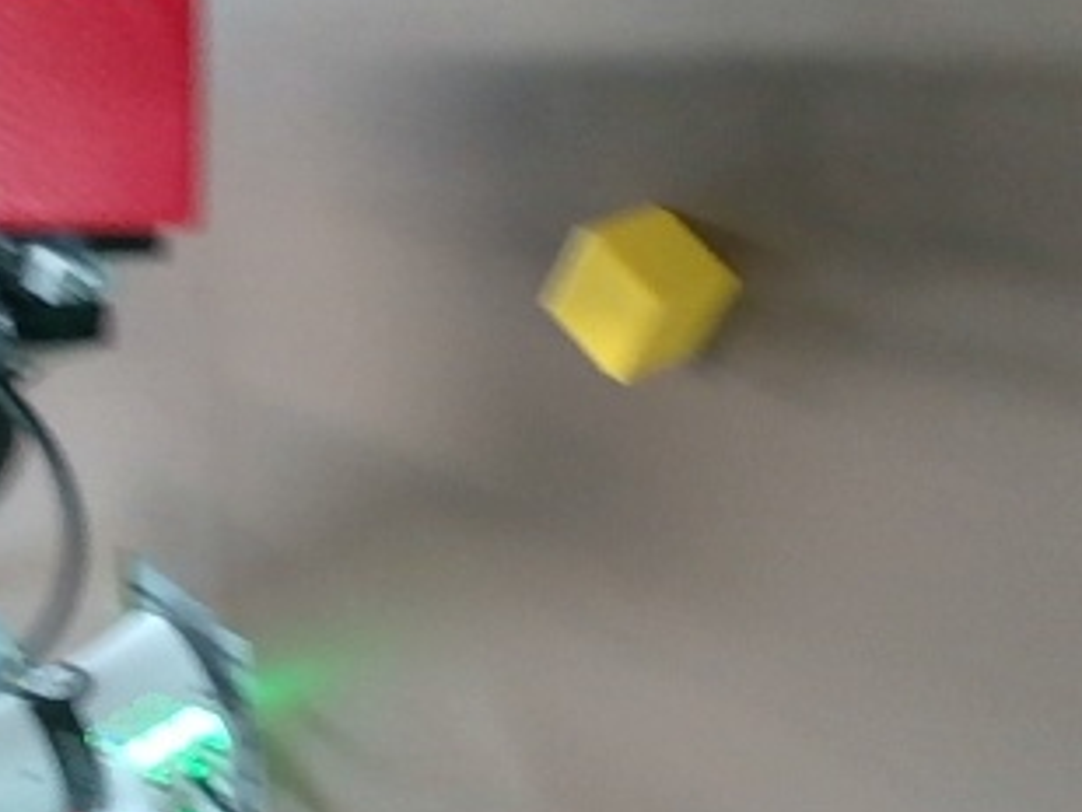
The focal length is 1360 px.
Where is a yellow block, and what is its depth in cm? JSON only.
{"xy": [635, 292], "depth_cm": 56.3}
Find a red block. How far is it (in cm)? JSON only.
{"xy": [64, 92], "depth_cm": 26.4}
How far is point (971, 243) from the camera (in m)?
0.489
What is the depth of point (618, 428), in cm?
66.6
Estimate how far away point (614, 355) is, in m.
0.583
